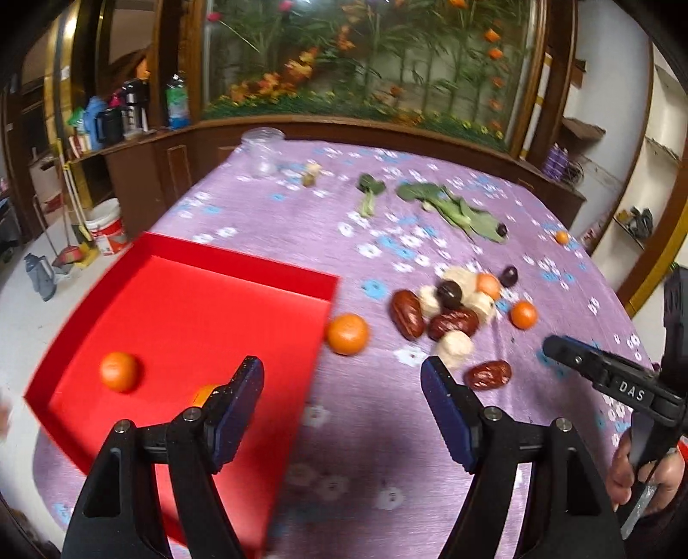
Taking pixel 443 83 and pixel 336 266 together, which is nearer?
pixel 336 266

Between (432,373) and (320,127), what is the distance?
1.307m

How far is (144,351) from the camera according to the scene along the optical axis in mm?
178

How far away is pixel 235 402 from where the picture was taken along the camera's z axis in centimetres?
8.1

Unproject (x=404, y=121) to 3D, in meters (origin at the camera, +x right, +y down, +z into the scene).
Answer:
(0.314, -0.861, 1.129)

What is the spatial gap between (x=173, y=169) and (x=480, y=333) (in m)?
1.549

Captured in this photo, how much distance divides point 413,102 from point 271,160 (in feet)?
3.587

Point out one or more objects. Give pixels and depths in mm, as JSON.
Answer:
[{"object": "tray", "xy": [241, 263], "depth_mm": 241}]

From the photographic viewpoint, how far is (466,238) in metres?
0.370

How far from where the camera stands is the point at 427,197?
43.0cm

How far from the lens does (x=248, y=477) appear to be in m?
0.133

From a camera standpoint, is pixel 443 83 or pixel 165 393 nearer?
pixel 165 393

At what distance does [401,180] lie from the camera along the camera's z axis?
1.645 feet

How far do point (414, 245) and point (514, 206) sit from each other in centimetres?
40.6

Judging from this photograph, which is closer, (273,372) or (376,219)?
(273,372)

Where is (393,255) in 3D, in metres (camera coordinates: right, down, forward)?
(0.062, -0.041, 0.317)

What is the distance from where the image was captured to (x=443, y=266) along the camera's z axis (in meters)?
0.311

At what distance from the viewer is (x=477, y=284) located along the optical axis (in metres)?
0.256
